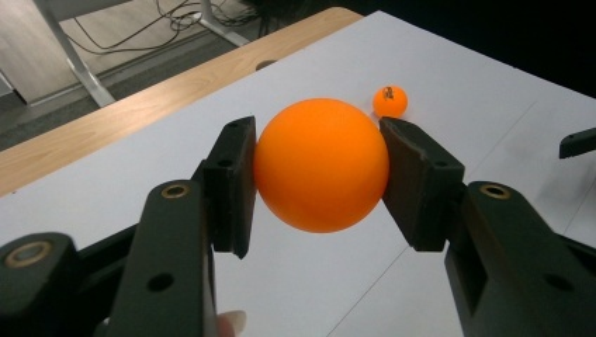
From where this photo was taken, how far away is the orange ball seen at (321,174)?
About 8.9 centimetres.

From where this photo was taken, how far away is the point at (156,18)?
About 201.9 centimetres.

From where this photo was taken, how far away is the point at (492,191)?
About 7.8 centimetres.

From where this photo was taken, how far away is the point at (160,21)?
About 199.2 centimetres.

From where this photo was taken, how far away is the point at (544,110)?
About 39.3 centimetres.

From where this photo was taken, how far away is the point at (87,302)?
About 6.4 centimetres.

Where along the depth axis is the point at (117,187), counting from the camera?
About 30.6 centimetres.

